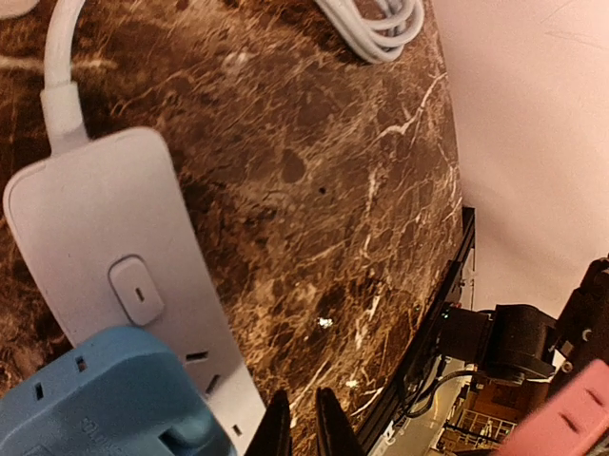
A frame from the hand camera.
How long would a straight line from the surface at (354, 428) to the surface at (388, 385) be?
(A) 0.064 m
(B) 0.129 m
A
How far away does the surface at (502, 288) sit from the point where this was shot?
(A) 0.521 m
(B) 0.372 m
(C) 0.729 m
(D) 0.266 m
A
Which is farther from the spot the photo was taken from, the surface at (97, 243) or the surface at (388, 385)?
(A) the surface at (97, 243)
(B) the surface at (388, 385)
B
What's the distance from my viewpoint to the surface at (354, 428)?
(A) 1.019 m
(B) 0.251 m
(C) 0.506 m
B
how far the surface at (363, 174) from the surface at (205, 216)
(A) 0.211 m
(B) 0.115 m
B
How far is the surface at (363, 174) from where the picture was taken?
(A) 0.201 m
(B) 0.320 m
A
